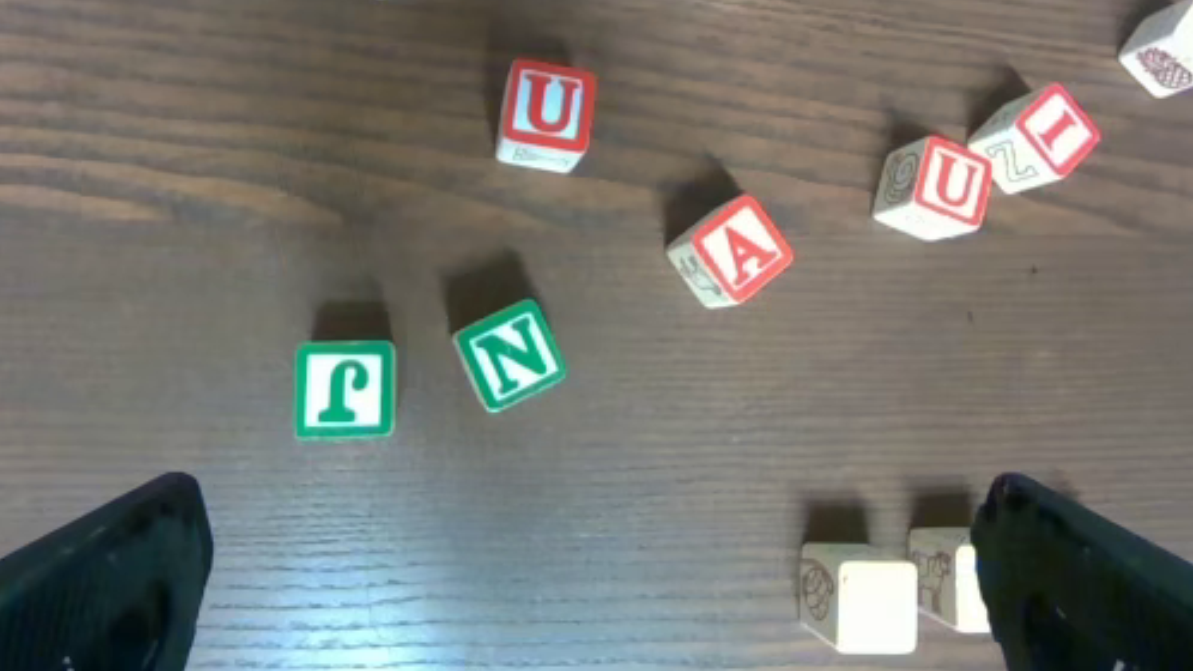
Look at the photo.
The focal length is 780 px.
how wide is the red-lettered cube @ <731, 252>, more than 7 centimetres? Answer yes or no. No
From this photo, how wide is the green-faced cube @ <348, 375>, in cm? About 3.0 centimetres.
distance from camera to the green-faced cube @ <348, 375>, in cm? 24.6 centimetres, roughly.
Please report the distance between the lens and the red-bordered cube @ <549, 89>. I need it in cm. Roughly 27.2 centimetres from the viewpoint.
